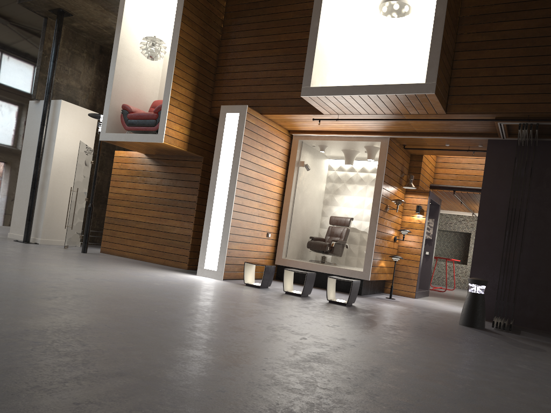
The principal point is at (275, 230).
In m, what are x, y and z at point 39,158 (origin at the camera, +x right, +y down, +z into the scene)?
(-5.10, -1.54, 10.30)

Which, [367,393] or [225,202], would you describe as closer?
[367,393]

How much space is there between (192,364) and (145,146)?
678cm

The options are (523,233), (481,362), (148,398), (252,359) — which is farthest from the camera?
(523,233)

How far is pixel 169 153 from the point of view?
9448 mm

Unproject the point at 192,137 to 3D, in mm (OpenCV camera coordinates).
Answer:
(-1551, -1736, 8952)

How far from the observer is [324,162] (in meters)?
11.0

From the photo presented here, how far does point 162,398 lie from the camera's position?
2327 millimetres

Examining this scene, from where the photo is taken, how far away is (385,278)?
382 inches

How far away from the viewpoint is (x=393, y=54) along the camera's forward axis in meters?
8.45

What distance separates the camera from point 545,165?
25.3 ft

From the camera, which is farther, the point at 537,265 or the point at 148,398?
the point at 537,265

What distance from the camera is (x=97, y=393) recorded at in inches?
89.1

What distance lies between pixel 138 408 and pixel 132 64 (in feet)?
28.0

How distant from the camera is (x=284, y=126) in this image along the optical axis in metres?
9.43

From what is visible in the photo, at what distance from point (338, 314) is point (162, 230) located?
189 inches

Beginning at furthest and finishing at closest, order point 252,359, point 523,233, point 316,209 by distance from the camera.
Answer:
1. point 316,209
2. point 523,233
3. point 252,359

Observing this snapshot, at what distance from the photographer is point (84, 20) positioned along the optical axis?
1063 centimetres

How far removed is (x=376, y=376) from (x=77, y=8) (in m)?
10.1

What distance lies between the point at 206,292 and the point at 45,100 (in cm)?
669

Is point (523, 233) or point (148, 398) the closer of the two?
point (148, 398)

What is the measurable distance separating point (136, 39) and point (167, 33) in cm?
91

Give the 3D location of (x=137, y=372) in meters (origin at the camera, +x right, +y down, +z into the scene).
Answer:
(-0.77, 0.80, 2.66)
